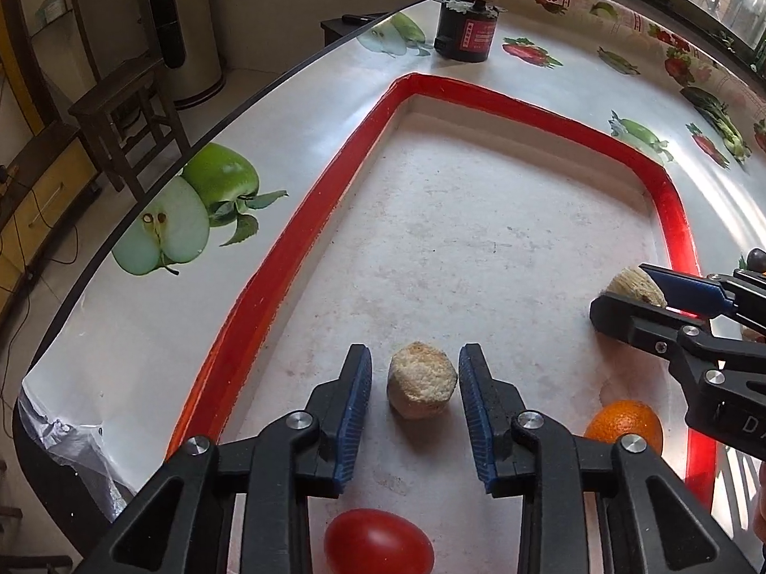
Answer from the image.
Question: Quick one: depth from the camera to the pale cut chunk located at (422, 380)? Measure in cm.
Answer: 11.0 cm.

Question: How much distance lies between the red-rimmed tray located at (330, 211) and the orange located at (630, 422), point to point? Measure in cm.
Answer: 15.4 cm.

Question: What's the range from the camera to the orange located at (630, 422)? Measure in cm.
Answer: 10.1 cm.

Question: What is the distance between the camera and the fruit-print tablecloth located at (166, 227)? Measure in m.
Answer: 0.146 m.

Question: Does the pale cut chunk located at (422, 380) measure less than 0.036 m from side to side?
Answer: Yes.

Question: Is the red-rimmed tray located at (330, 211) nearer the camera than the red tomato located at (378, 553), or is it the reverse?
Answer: The red tomato.

